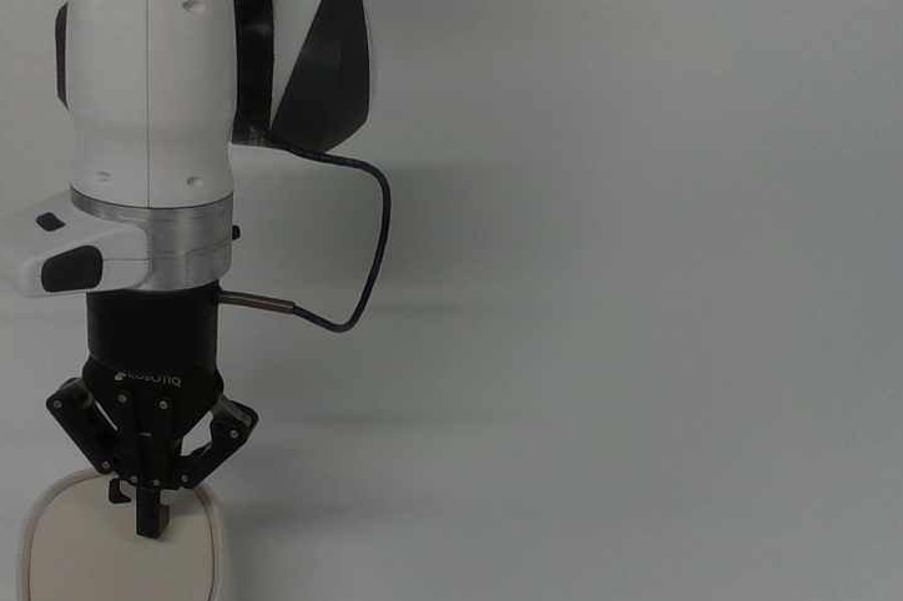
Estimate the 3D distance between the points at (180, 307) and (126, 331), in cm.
3.2
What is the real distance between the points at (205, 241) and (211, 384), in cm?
9.5
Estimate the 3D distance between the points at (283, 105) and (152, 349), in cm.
16.1
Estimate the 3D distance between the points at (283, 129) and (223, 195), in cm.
8.2
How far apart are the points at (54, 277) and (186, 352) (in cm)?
9.1
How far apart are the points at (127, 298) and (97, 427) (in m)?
0.110
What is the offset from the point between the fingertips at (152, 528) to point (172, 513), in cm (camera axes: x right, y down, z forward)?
1.5, -1.1, -1.1
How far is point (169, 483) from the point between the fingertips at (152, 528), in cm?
4.7
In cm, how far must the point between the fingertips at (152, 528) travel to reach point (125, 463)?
5.6
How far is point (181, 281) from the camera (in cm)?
59.6
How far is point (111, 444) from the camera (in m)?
0.699
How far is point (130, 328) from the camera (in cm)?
61.0
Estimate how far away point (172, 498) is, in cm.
69.5
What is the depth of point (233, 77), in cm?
57.7
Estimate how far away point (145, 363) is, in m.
0.618
